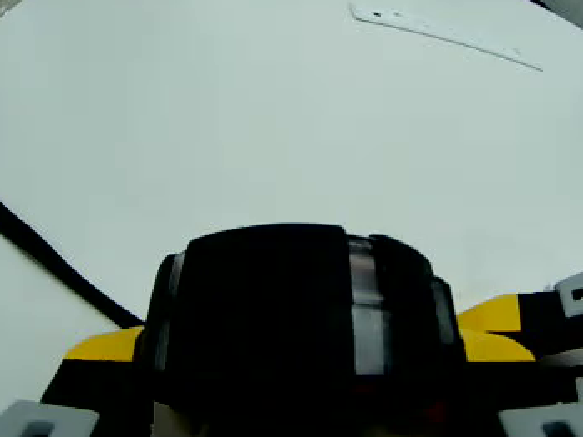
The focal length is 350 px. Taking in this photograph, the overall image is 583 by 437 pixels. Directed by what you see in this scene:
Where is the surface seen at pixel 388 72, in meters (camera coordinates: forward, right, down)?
(0.282, 0.085, -0.127)

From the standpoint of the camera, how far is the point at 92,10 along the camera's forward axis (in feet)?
0.95

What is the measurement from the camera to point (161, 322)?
79mm

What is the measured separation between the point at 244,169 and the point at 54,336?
0.439 ft

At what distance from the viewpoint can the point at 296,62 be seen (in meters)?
0.27

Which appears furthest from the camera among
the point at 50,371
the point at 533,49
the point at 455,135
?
the point at 533,49

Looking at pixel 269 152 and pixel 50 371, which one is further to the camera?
pixel 269 152

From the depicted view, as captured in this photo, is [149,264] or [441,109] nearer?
[149,264]

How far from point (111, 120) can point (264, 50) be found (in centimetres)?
14.3

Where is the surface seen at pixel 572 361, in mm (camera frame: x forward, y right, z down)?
(137, 151, 86)

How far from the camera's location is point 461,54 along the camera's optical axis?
34.4cm

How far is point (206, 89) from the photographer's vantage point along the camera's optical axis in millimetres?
231

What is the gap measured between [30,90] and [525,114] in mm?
453

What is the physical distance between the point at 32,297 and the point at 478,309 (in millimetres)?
202

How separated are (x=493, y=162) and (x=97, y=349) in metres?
0.27

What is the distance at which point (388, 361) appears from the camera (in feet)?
0.21

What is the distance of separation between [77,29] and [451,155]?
36.1 cm

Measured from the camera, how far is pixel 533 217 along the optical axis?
20.6cm

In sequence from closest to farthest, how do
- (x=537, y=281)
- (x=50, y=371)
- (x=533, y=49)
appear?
(x=50, y=371) < (x=537, y=281) < (x=533, y=49)

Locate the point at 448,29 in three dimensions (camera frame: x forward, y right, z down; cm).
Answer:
(38.5, 20.8, -24.8)

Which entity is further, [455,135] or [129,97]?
[455,135]

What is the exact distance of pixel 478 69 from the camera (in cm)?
32.9

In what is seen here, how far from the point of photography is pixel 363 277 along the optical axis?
0.07 metres
